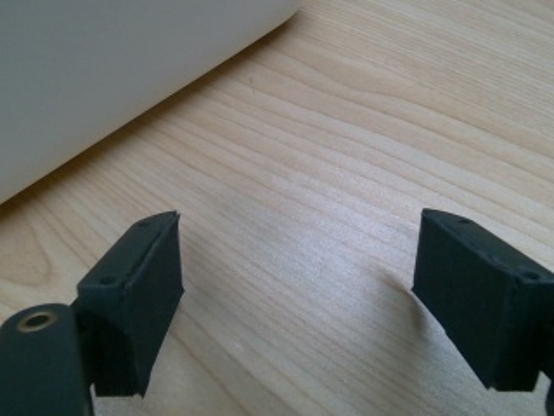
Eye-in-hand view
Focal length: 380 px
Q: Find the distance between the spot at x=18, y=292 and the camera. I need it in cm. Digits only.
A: 12.7
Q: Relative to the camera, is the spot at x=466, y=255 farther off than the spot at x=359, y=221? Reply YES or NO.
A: NO
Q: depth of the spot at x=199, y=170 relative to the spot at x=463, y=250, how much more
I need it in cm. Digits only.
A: 7.3
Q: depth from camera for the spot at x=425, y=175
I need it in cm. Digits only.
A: 14.6
